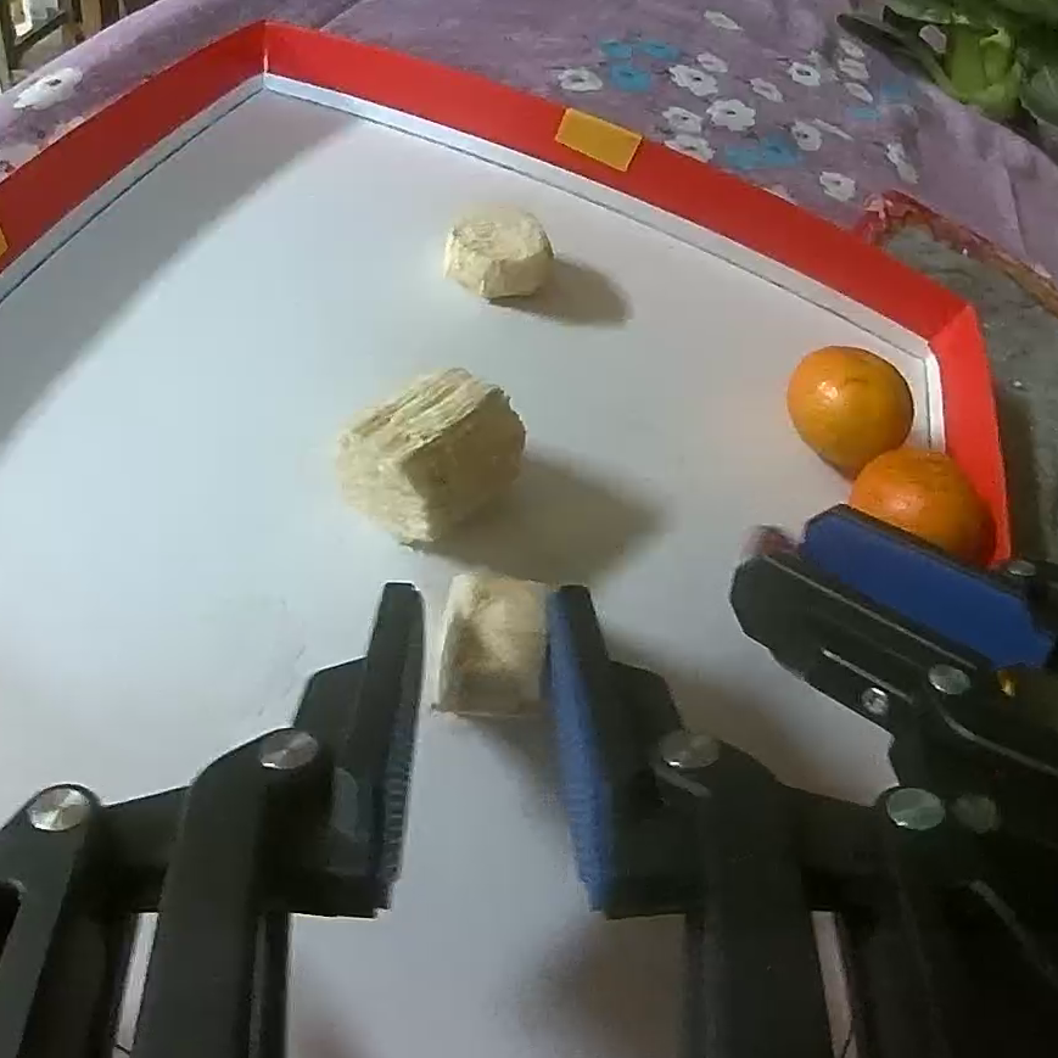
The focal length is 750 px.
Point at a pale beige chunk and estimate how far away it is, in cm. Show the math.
Location: (425, 458)
Opposite edges: (355, 509), (507, 399)
Size in pixels = √((507 − 355)² + (509 − 399)²) = 188 px
True size ≈ 3.5 cm
Distance = focal length × true size / size in pixels = 750 × 3.5 / 188 = 14.0 cm
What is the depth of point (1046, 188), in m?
0.351
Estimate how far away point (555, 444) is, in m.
0.170
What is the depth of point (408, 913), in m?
0.108
